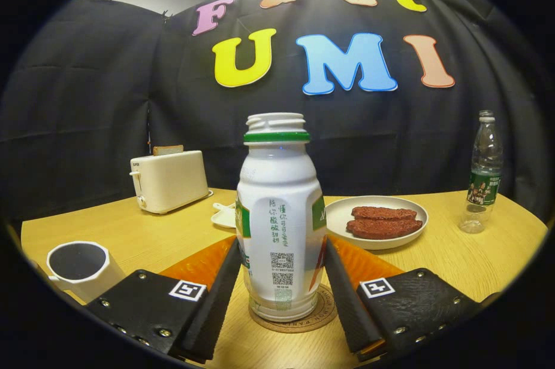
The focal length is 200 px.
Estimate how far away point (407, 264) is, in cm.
18.4
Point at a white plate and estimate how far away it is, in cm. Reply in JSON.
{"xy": [339, 208], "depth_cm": 37.3}
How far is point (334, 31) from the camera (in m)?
0.559
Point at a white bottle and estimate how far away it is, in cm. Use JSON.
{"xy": [280, 203], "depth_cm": 9.1}
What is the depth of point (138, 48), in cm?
69.6
